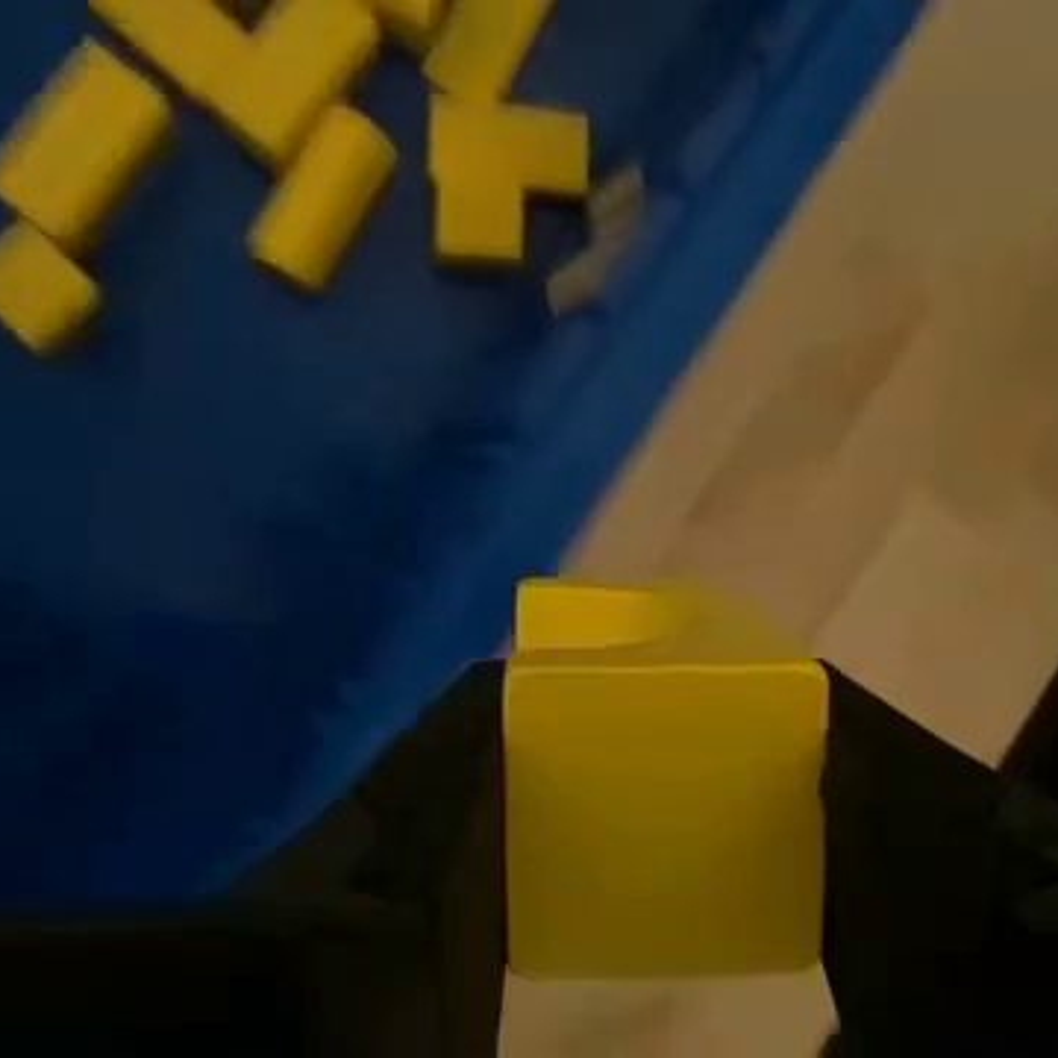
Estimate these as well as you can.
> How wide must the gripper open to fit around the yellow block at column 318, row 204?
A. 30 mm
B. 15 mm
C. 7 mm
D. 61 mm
A
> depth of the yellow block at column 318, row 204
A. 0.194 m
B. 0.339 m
B
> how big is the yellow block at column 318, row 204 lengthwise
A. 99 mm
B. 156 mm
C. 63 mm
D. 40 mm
C
